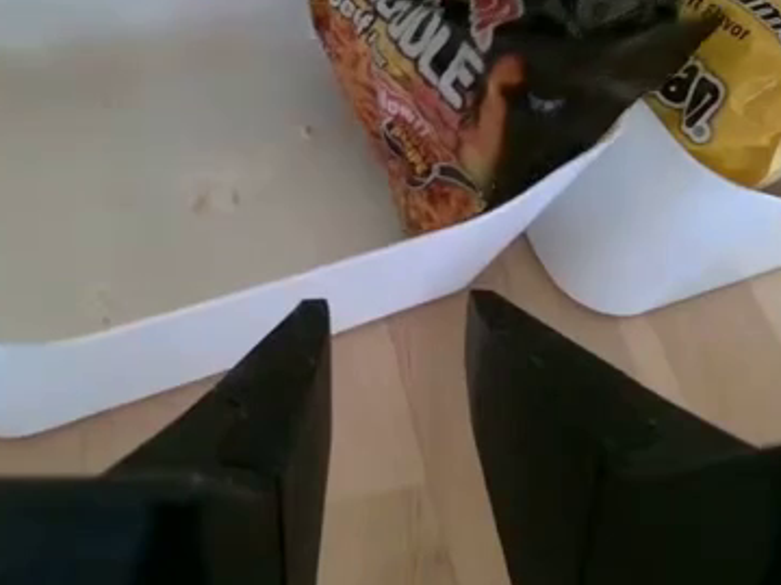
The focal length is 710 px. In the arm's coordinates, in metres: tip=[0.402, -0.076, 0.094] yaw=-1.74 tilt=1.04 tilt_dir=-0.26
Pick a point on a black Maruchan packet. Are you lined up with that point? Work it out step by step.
Black Maruchan packet: at (500, 29)
Going straight down, the gripper lands at: (299, 521)
Offset right in the image ≈ 0.034 m
Offset up in the image ≈ 0.087 m
Image right, in the arm's axes = (cos(yaw), sin(yaw)) = (cos(-1.74), sin(-1.74)) = (-0.168, -0.986)
Image up, in the arm's axes = (-sin(yaw), cos(yaw)) = (0.986, -0.168)
Move = offset right · image right + offset up · image up = 0.034 · (-0.168, -0.986) + 0.087 · (0.986, -0.168) = (0.080, -0.048) m
Goal = tip + move = (0.402, -0.076) + (0.080, -0.048) = (0.482, -0.124) m
Distance to move = √(0.080² + (-0.048)²) = 0.093 m
Lined up (within 0.02 m)? 0.093 ≥ 0.02, so no
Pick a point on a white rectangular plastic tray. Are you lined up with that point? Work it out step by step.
White rectangular plastic tray: at (109, 180)
Going straight down, the gripper lands at: (299, 521)
Offset right in the image ≈ -0.066 m
Offset up in the image ≈ 0.103 m
Image right, in the arm's axes = (cos(yaw), sin(yaw)) = (cos(-1.74), sin(-1.74)) = (-0.168, -0.986)
Image up, in the arm's axes = (-sin(yaw), cos(yaw)) = (0.986, -0.168)
Move = offset right · image right + offset up · image up = -0.066 · (-0.168, -0.986) + 0.103 · (0.986, -0.168) = (0.113, 0.048) m
Goal = tip + move = (0.402, -0.076) + (0.113, 0.048) = (0.515, -0.028) m
Distance to move = √(0.113² + 0.048²) = 0.123 m
Lined up (within 0.02 m)? 0.123 ≥ 0.02, so no
